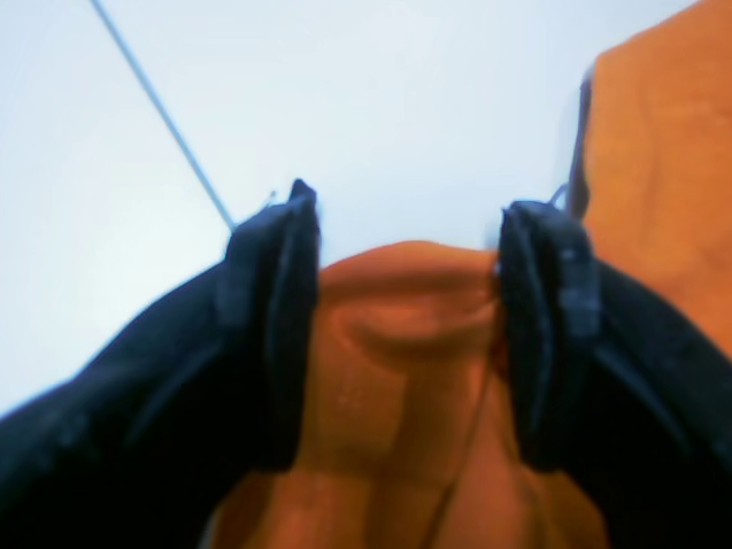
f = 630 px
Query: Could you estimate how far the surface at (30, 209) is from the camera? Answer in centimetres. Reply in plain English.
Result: Maybe 13.4 centimeters.
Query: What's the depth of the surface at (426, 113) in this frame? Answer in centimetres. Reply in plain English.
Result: About 14.0 centimeters from the camera.
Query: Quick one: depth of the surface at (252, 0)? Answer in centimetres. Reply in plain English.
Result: 13.9 centimeters.
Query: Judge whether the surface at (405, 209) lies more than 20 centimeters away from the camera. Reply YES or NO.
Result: NO
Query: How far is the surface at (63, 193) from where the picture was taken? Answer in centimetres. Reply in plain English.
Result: 13.4 centimeters from the camera.
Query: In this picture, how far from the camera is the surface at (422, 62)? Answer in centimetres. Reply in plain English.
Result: Maybe 14.1 centimeters.
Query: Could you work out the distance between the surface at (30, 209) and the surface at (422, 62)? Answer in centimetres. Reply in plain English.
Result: roughly 8.8 centimeters
